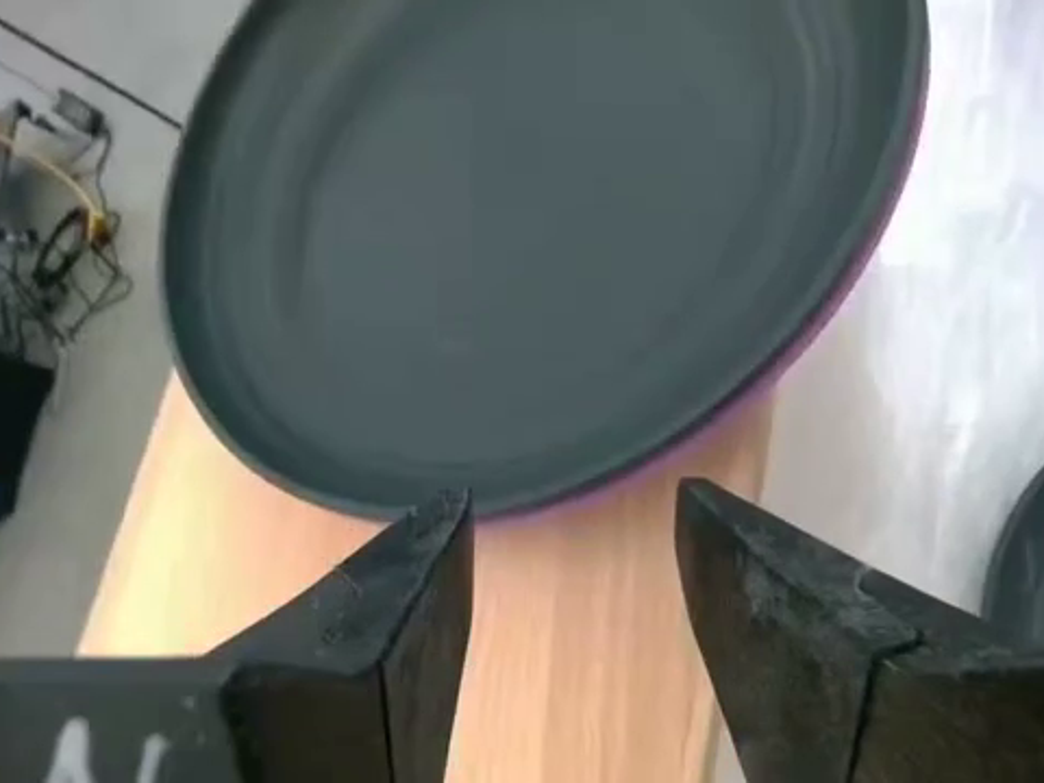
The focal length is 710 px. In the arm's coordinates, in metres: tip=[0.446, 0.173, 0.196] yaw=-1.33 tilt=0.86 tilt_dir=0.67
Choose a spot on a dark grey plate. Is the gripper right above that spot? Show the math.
Dark grey plate: pixel (529, 203)
Spot straight below the gripper: (668, 574)
Error right in the image: about -0.029 m
Error up in the image: about 0.105 m
Image right, in the arm's axes = (cos(yaw), sin(yaw)) = (cos(-1.33), sin(-1.33)) = (0.238, -0.971)
Image up, in the arm's axes = (-sin(yaw), cos(yaw)) = (0.971, 0.238)
Move = error right * image right + error up * image up = -0.029 * (0.238, -0.971) + 0.105 * (0.971, 0.238) = (0.095, 0.053) m
New position = tip + move = (0.446, 0.173) + (0.095, 0.053) = (0.541, 0.226) m
Length of the move = sqrt(0.095^2 + 0.053^2) = 0.109 m
Lined up (within 0.02 m)? 0.109 >= 0.02, so no
